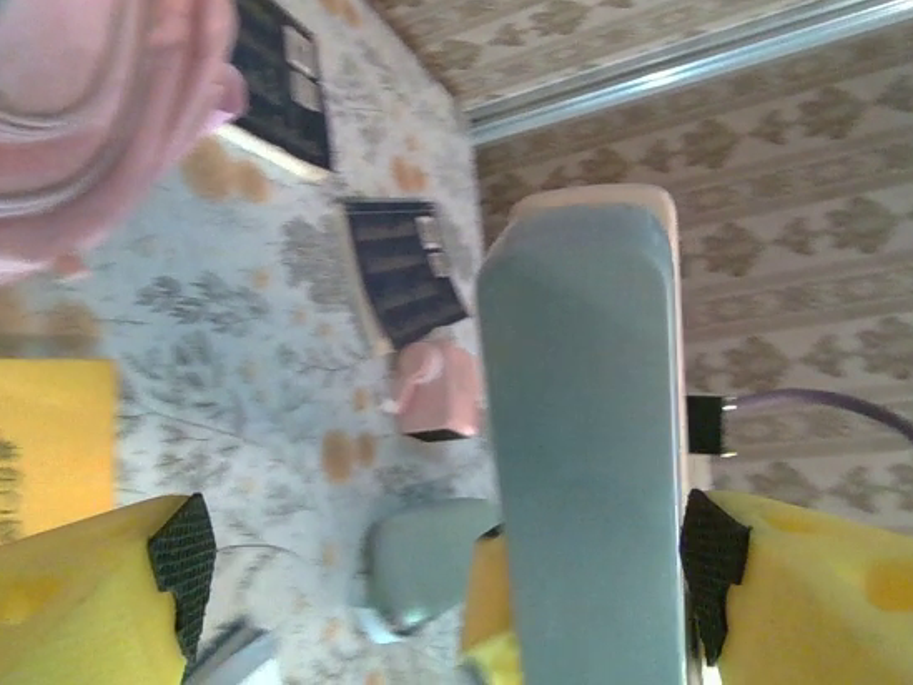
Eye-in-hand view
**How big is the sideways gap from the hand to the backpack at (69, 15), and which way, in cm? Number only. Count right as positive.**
-12.6

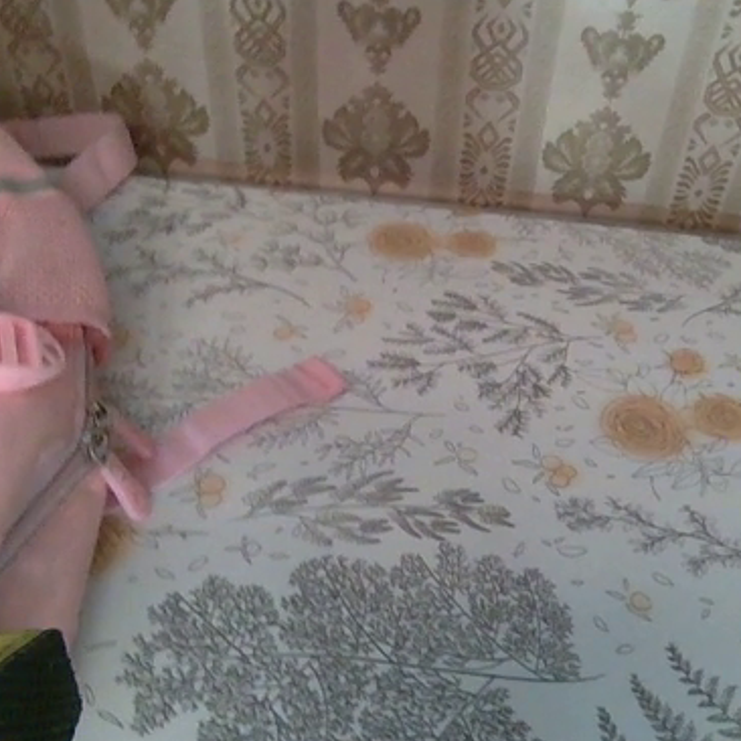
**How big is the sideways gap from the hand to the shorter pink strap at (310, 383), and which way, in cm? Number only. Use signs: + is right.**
-6.5

